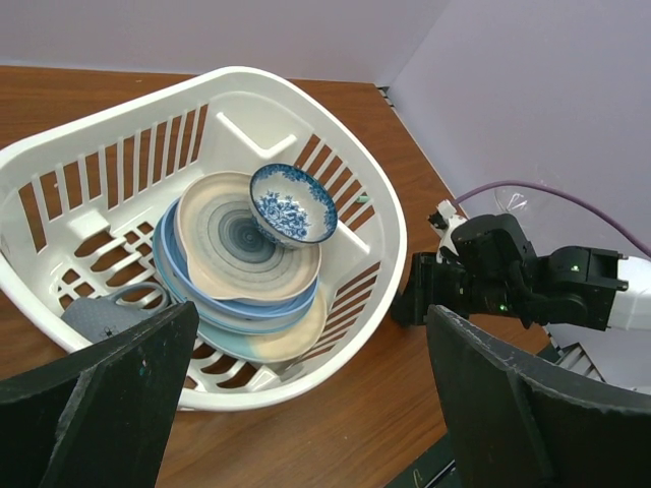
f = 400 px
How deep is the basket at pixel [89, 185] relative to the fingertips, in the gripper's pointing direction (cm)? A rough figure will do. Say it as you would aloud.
Twenty-five centimetres
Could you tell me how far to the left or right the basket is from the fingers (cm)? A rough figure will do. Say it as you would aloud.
Twenty-five centimetres to the left
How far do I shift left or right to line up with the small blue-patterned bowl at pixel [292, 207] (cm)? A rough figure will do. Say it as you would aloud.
Four centimetres to the left
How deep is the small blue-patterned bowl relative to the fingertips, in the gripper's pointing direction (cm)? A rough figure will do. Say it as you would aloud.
Thirty-two centimetres
